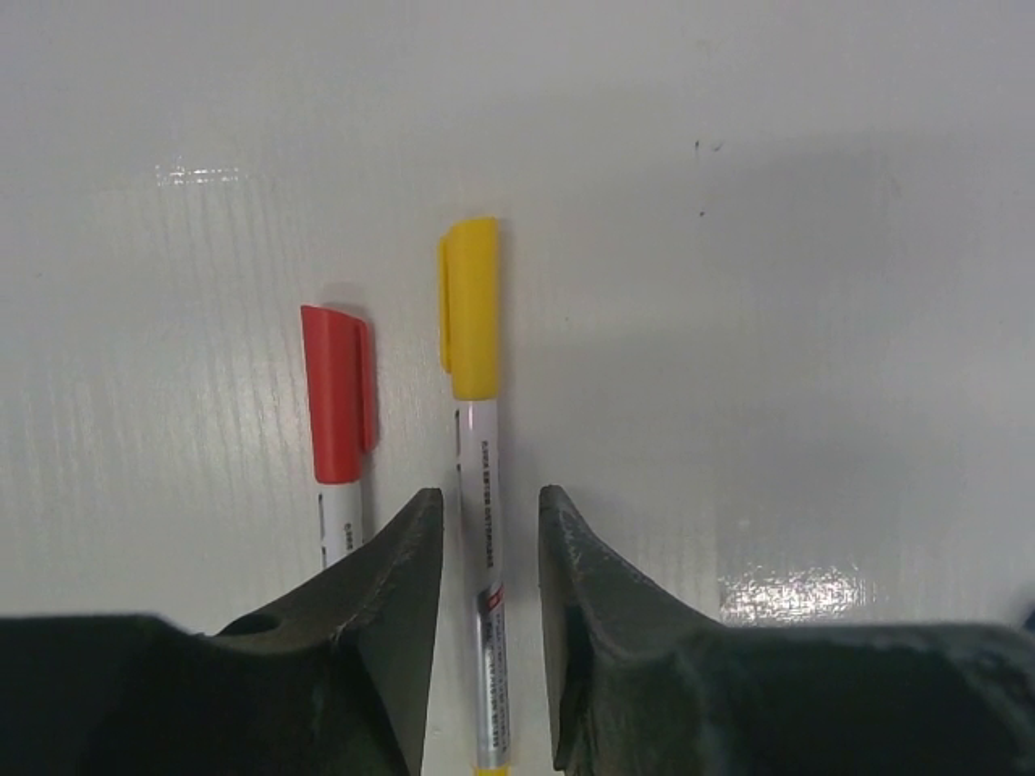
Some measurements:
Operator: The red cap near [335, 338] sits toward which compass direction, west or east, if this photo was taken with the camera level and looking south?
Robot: east
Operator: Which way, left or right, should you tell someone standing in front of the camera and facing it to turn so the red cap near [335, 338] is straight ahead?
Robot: right
